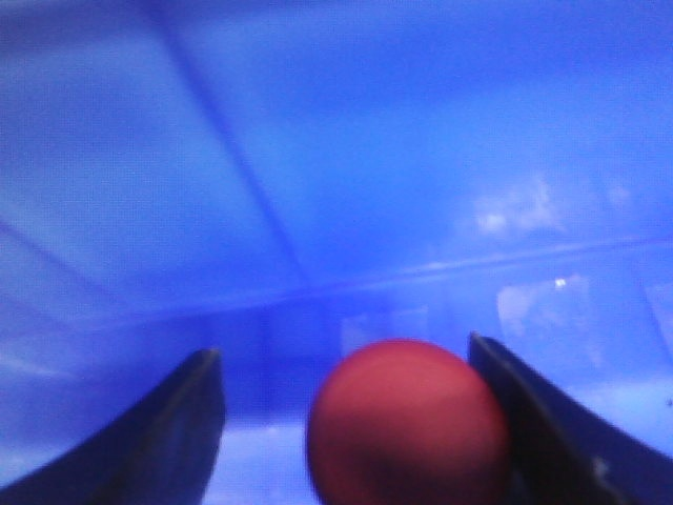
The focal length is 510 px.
- Kindly provide the distance between the spot at pixel (513, 436) and the spot at pixel (374, 236). Give it in cm. Tell me briefly.
- Just about 6.5cm.
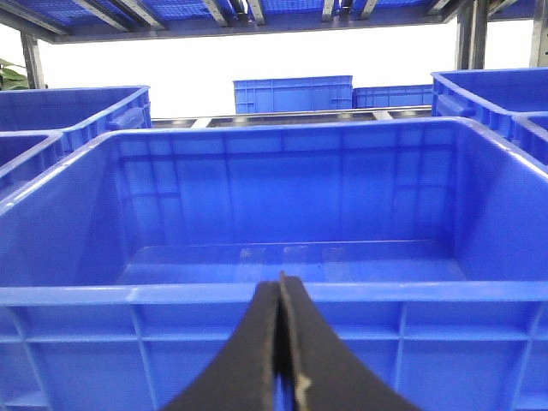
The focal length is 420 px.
- Kindly provide the distance between the spot at pixel (431, 187) and the spot at pixel (339, 221). Give it in cm. Tell me briefly.
- Just about 11.6cm.
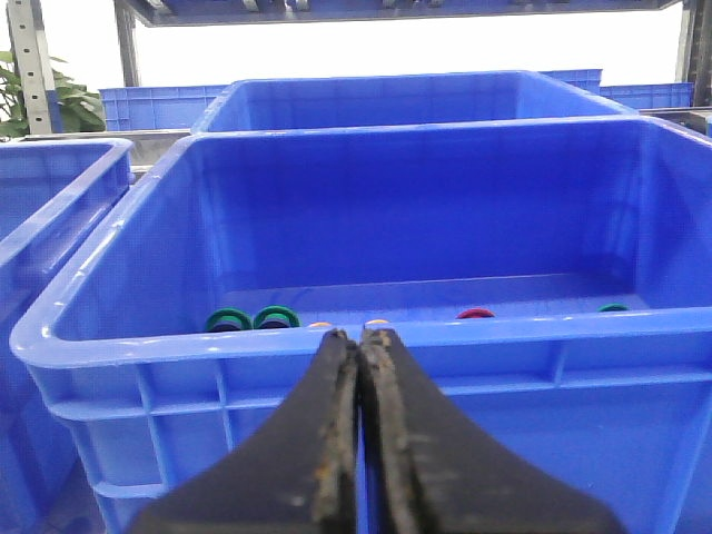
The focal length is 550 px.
- Kindly provide the distance between the spot at pixel (234, 187) and the spot at pixel (201, 91). Give it in cm. Tell me briefly.
- Just about 96.9cm.
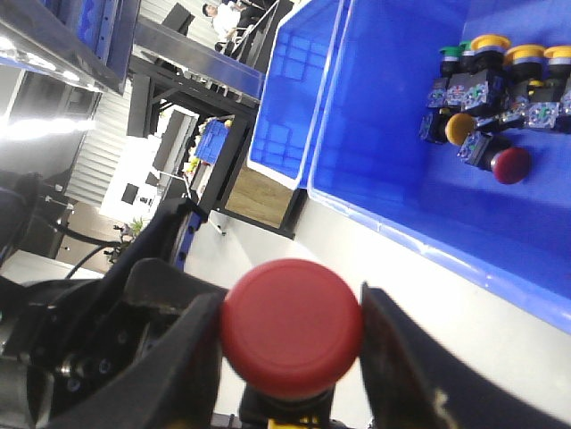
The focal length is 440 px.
- Kindly provide the distance between the spot at pixel (40, 329) and the spot at pixel (375, 318). Give it in cm. Tell me briefly.
- Just about 13.6cm.
